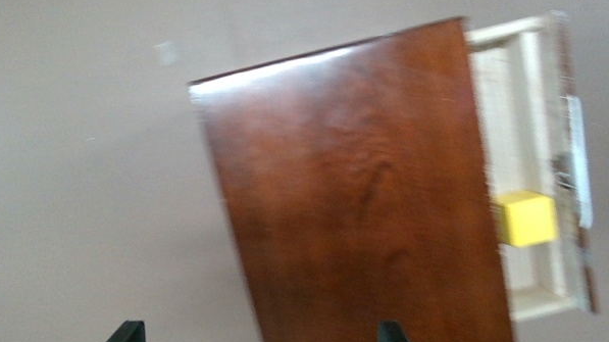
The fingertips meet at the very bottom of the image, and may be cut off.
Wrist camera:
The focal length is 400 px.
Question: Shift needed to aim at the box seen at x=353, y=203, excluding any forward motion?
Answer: Right 7.4cm, up 2.8cm

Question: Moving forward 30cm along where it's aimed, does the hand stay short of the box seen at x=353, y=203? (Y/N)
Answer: N

